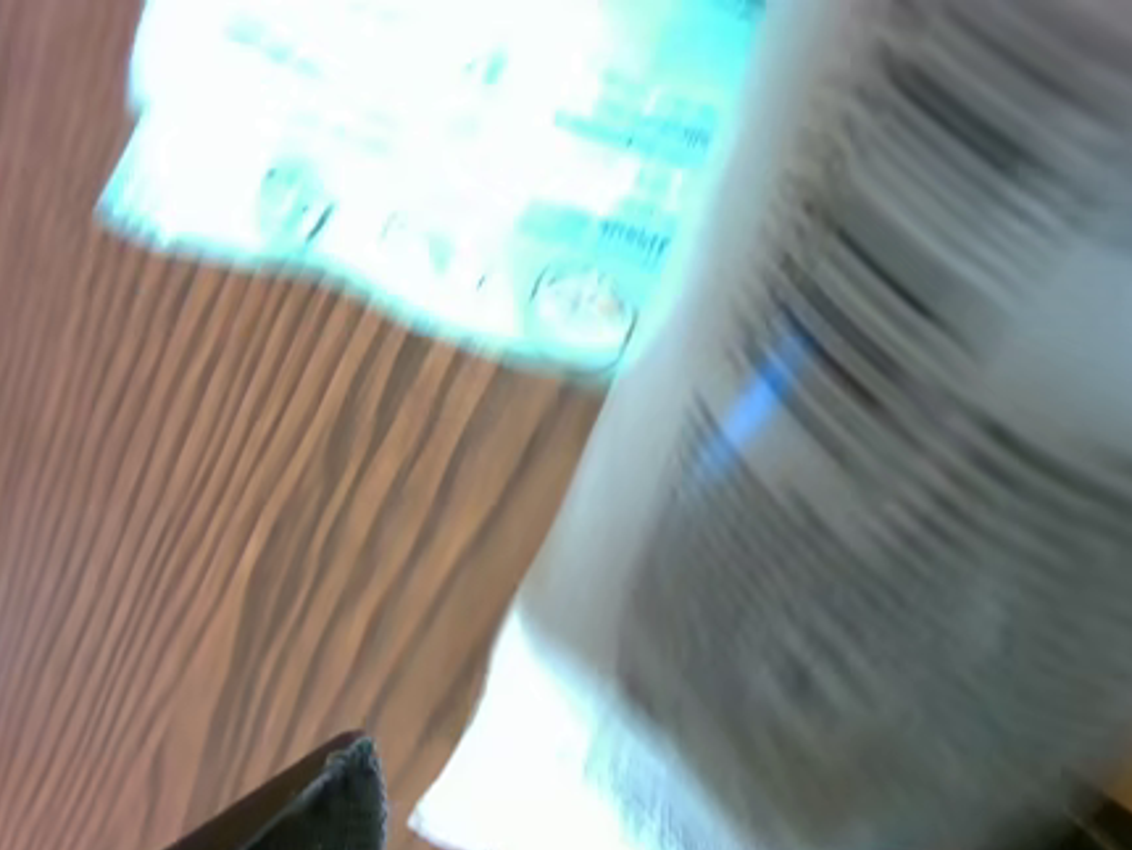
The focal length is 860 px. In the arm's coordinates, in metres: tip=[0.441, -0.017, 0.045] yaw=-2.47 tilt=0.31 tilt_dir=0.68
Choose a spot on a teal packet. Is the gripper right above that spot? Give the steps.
Teal packet: pixel (317, 93)
Spot straight below the gripper: (770, 564)
Offset right in the image ≈ -0.048 m
Offset up in the image ≈ 0.069 m
Image right, in the arm's axes = (cos(yaw), sin(yaw)) = (cos(-2.47), sin(-2.47)) = (-0.783, -0.622)
Image up, in the arm's axes = (-sin(yaw), cos(yaw)) = (0.622, -0.783)
Move = offset right * image right + offset up * image up = -0.048 * (-0.783, -0.622) + 0.069 * (0.622, -0.783) = (0.081, -0.024) m
Target = tip + move = (0.441, -0.017) + (0.081, -0.024) = (0.522, -0.041) m
Distance to move = sqrt(0.081^2 + (-0.024)^2) = 0.084 m
Lined up (within 0.02 m)? 0.084 >= 0.02, so no
